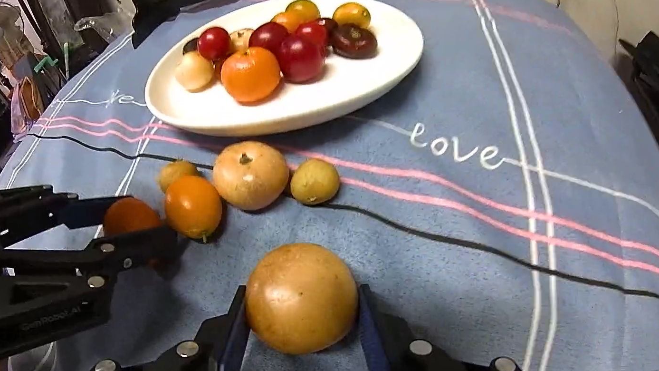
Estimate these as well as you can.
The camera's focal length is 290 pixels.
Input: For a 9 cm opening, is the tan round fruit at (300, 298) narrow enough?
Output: Yep
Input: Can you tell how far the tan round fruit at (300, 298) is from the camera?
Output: 10.0 cm
